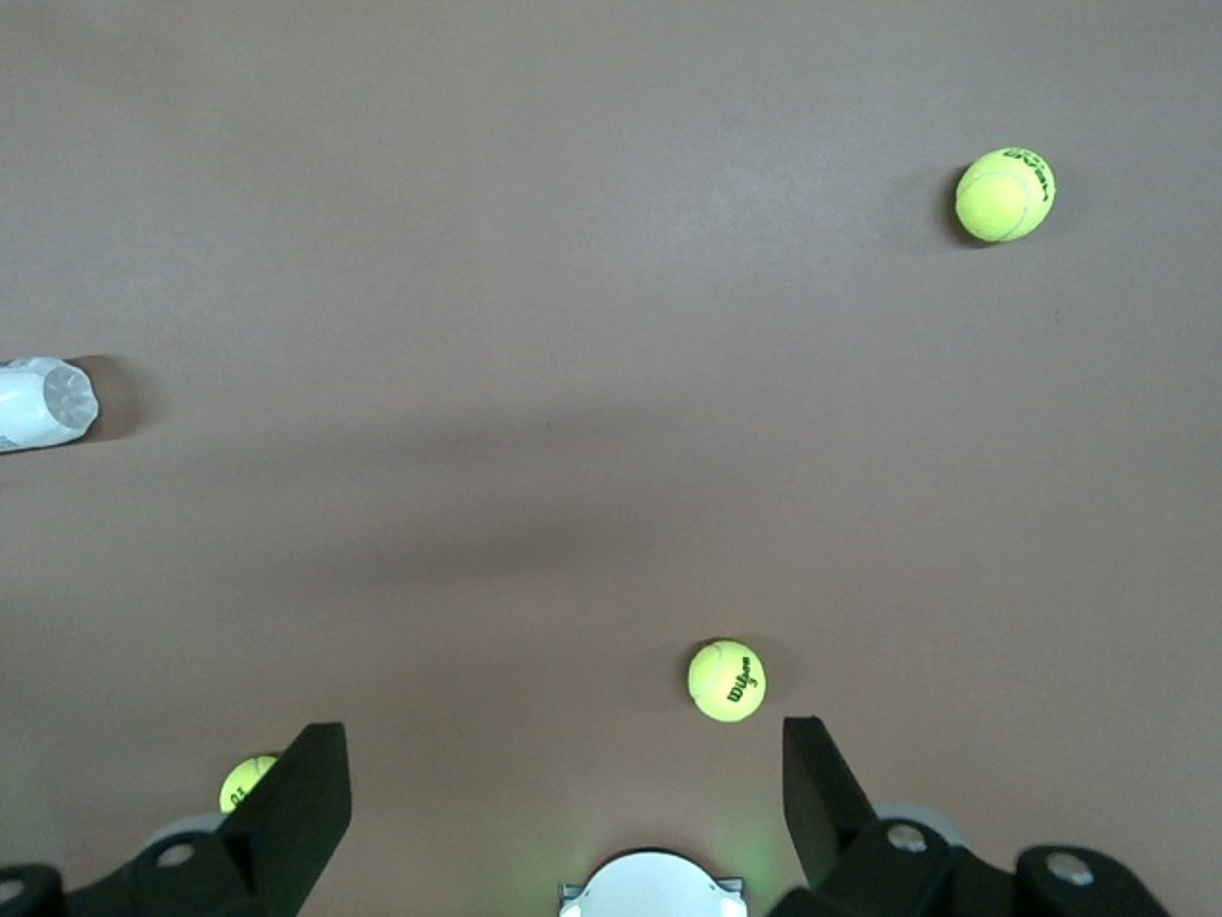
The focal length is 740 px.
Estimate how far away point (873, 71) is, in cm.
56.6
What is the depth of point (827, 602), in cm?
66.6
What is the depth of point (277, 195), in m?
0.610
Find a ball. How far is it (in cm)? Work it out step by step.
Location: (1007, 190)
Opposite edges: (974, 163), (1037, 227)
Apparent span = sqrt((1037 - 974)**2 + (227 - 163)**2) = 90 px
Physical span ~ 6.6 cm
Distance from the camera = focal length * physical span / apparent span = 740 * 6.6 / 90 = 54.3 cm
